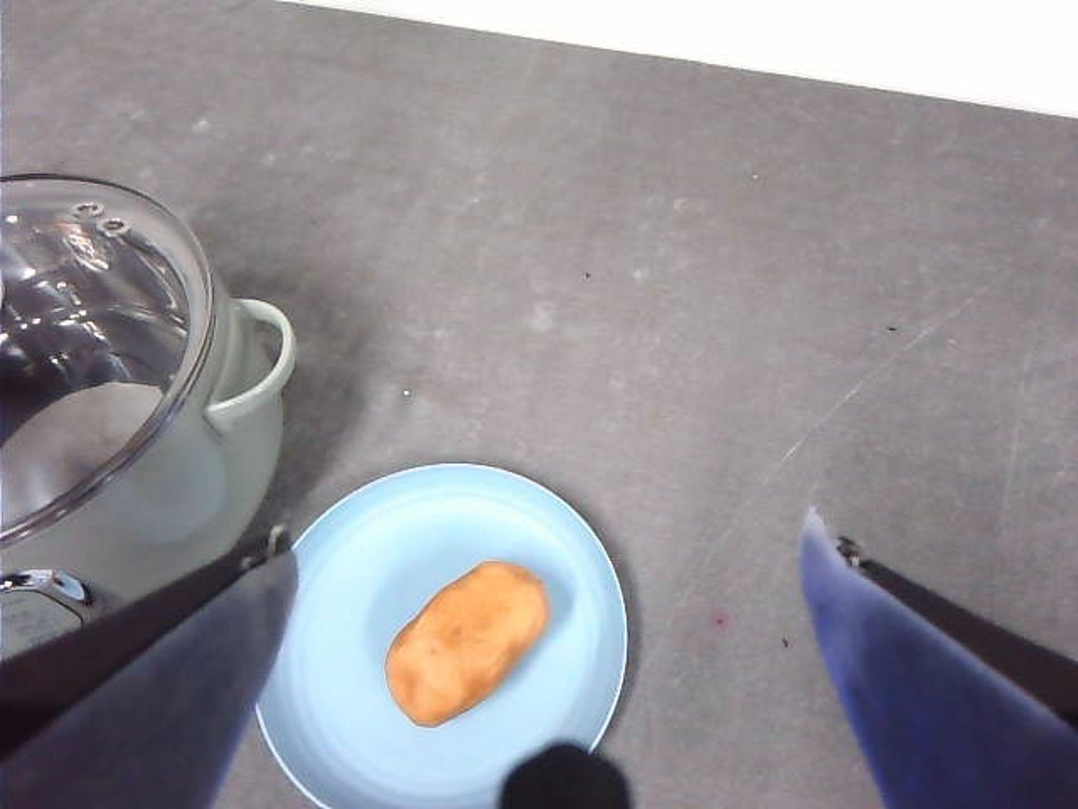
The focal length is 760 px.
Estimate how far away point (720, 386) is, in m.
0.523
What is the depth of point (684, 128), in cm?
66.7
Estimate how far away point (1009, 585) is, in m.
0.448
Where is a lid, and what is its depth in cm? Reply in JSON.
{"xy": [83, 336], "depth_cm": 46.7}
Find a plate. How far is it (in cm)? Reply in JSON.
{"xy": [354, 575], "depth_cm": 44.4}
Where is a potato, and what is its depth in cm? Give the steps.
Pixel: (467, 642)
Edge pixels: (399, 708), (534, 573)
Apparent size = sqrt((534 - 399)^2 + (708 - 573)^2) = 191 px
Physical size: about 9.3 cm
Distance from the camera = focal length * physical size / apparent size = 760 * 9.3 / 191 = 37.0 cm
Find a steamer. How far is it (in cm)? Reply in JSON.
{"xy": [186, 472], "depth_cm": 37.9}
